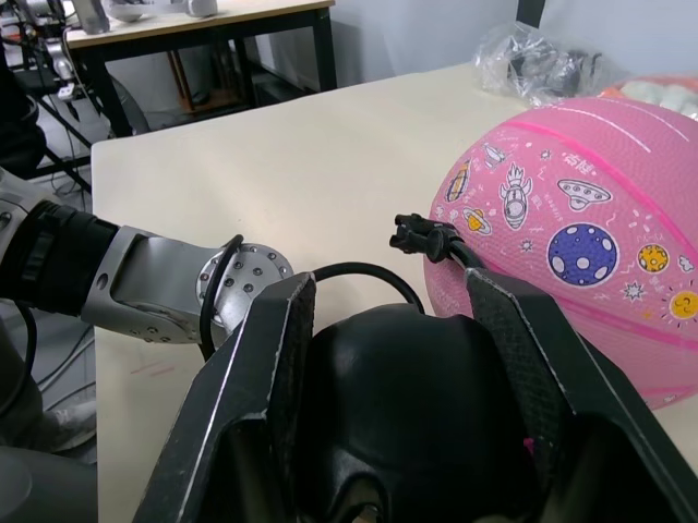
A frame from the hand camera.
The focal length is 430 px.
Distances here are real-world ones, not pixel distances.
| distance from the point at (651, 147) to the point at (560, 186) | 0.044 m. |
| the point at (560, 186) distance to camera | 0.190 m. |
| the point at (215, 254) depth | 0.264 m. |
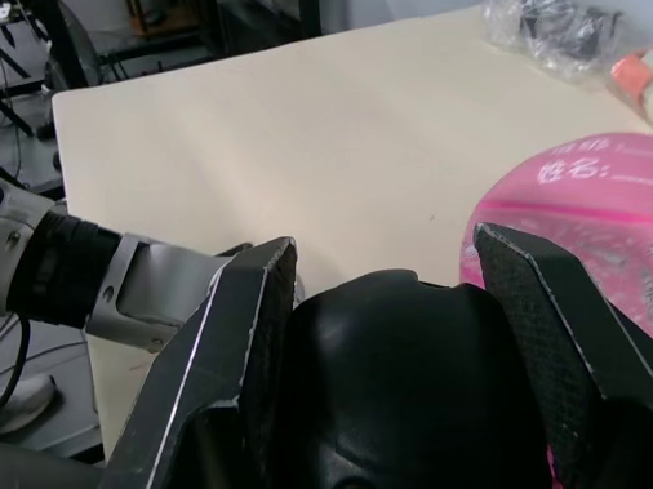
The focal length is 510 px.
| distance from the point at (63, 63) to the point at (471, 414) | 1.600 m. |
| the point at (132, 292) distance to camera | 0.287 m. |
| the point at (546, 275) depth | 0.073 m. |
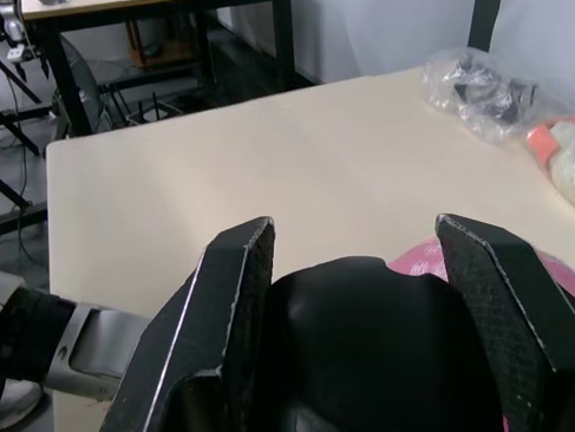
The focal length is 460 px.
| distance from the point at (509, 152) to the point at (549, 136) | 0.069 m. |
| the point at (483, 348) distance to camera | 0.075 m. |
| the point at (319, 388) depth | 0.068 m. |
